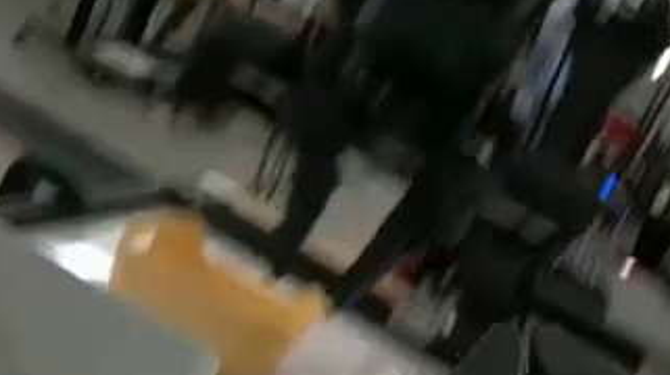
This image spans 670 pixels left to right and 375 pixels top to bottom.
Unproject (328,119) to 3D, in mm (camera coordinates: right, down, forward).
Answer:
(-1, -29, 299)

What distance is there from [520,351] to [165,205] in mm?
708

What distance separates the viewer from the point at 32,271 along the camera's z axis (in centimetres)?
41.4

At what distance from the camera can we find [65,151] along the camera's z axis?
3208 millimetres

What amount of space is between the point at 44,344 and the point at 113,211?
303 mm

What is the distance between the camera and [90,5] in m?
4.545

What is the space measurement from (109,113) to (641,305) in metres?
3.369

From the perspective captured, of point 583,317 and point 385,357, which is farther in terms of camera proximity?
point 583,317

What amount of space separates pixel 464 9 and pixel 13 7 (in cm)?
544.7

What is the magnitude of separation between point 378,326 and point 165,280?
0.278 meters

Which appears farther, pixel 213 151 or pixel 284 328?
pixel 213 151

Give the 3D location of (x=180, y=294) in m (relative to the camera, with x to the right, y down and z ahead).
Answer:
(-0.108, 0.078, 0.513)

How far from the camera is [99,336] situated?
1.322 ft

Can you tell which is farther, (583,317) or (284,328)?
(583,317)

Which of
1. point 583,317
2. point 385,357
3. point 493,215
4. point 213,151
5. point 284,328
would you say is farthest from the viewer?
point 213,151

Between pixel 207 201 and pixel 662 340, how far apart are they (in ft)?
2.296

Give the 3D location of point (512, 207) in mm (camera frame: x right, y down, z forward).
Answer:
(81, 9, 301)

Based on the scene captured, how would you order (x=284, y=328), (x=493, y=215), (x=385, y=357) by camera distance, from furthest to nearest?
1. (x=385, y=357)
2. (x=284, y=328)
3. (x=493, y=215)

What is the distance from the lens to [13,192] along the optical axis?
66.6 centimetres

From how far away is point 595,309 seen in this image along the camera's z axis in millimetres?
966

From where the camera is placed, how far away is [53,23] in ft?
16.123

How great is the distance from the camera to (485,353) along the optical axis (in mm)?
90

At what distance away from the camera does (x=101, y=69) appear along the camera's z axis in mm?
4404
